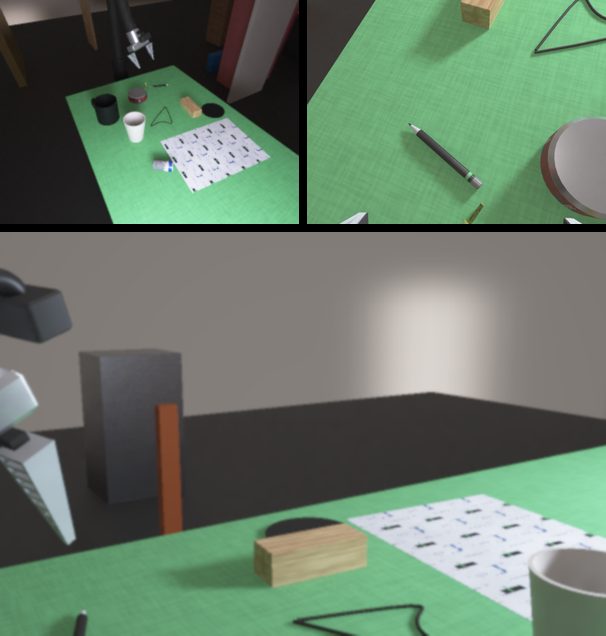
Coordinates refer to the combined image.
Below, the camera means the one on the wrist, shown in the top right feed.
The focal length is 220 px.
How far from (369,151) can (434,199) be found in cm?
8.9

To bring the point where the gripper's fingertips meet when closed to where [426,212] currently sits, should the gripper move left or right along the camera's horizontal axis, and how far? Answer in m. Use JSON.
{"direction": "left", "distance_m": 0.032}

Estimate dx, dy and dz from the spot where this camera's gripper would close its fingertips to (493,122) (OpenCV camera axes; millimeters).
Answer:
(36, -38, 138)

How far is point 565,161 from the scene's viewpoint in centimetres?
18.1

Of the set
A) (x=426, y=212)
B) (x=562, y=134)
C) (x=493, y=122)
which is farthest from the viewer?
(x=493, y=122)

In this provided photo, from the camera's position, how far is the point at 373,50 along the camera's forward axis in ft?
0.948

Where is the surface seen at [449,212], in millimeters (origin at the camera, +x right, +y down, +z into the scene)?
(-6, 96, 209)

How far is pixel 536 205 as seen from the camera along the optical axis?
203mm

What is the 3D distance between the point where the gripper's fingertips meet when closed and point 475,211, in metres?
0.113

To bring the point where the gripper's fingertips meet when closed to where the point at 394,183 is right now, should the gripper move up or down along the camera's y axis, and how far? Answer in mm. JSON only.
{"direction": "down", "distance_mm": 24}

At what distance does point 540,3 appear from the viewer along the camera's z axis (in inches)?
11.33

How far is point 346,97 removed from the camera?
0.268 meters

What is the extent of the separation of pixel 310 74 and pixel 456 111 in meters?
1.170

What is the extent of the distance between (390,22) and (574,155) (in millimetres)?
277

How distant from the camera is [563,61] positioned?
0.832 feet

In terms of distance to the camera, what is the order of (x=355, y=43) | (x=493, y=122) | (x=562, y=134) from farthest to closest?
(x=355, y=43)
(x=493, y=122)
(x=562, y=134)

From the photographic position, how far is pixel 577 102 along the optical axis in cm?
23.4

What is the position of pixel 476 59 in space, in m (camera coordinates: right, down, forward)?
(0.025, -0.064, 0.267)

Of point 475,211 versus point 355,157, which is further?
point 355,157

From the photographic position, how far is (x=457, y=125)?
0.785ft

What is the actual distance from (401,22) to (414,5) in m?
0.033

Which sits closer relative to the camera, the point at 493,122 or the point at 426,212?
the point at 426,212

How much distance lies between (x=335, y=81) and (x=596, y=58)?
31.6cm

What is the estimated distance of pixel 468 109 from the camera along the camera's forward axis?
0.245 metres

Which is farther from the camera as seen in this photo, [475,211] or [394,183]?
[394,183]

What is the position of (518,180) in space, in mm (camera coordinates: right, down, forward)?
(60, 66, 213)

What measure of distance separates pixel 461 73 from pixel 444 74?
0.069ft
